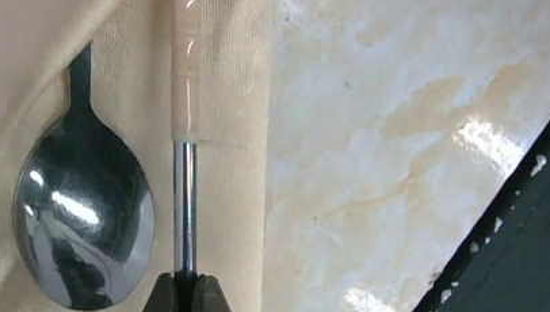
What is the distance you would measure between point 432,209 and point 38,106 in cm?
13.0

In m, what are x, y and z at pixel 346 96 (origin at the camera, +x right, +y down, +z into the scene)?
(0.020, -0.017, 0.183)

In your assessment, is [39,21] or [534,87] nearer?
[39,21]

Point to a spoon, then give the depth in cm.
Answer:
[83, 216], 14.3 cm

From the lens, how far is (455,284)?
212mm

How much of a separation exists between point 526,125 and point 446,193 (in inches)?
1.35

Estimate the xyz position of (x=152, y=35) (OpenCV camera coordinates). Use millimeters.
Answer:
(-32, -31, 154)

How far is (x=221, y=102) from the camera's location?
160 millimetres

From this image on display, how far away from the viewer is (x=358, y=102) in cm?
18.5

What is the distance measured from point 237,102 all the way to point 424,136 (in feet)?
0.218

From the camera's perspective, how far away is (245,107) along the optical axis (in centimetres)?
16.4

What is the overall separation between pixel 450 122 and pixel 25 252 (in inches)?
5.35

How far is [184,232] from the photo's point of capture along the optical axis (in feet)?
0.476

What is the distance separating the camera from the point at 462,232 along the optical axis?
0.209 metres

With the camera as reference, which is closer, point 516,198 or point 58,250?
point 58,250

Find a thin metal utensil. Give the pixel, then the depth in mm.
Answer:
(184, 196), 148 mm

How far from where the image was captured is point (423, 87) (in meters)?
0.192

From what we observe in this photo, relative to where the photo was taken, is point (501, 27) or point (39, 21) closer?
point (39, 21)

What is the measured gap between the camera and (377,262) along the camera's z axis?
200mm
